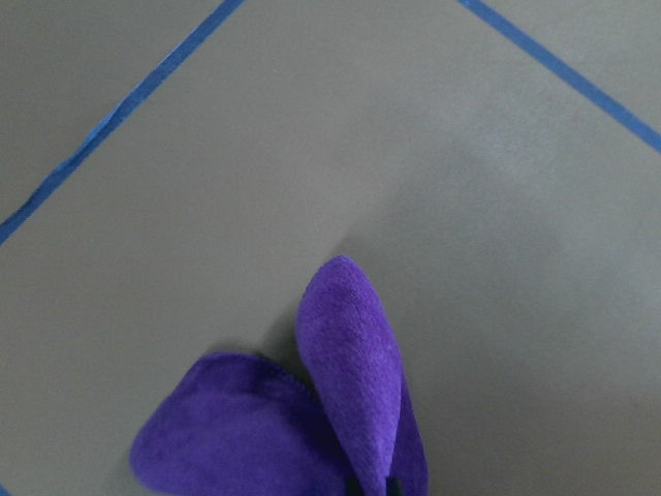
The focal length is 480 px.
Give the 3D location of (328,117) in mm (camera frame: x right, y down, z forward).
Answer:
(-2, -79, 292)

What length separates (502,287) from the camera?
10.95 inches

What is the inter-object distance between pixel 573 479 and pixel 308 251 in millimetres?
194

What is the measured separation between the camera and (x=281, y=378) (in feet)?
0.851

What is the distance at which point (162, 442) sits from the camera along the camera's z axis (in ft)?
0.824

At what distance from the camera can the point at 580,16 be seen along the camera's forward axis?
1.008ft

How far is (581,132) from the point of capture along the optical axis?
29.4 centimetres

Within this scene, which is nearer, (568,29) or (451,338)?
(451,338)

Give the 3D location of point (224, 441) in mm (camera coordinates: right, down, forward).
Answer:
(-56, 101, 248)

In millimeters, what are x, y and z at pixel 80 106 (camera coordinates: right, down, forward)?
(-153, -85, 289)

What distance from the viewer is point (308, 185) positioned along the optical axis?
0.936 ft

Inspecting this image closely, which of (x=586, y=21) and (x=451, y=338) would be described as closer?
(x=451, y=338)

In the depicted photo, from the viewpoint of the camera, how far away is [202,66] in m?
0.296

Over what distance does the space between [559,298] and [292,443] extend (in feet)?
0.562

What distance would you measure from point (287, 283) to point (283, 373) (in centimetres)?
5.0

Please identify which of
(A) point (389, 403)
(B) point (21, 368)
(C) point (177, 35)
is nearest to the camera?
(A) point (389, 403)

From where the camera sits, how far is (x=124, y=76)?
0.961 feet

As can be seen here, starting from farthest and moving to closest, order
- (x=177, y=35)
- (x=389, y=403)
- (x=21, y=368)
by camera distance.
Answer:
(x=177, y=35), (x=21, y=368), (x=389, y=403)

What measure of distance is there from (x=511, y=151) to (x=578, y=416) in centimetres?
15.8

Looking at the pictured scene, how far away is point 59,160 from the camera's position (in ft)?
0.932

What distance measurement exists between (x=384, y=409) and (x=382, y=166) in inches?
5.81

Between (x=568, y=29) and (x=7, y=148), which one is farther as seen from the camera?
(x=568, y=29)

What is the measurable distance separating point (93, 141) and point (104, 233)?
2.24 inches
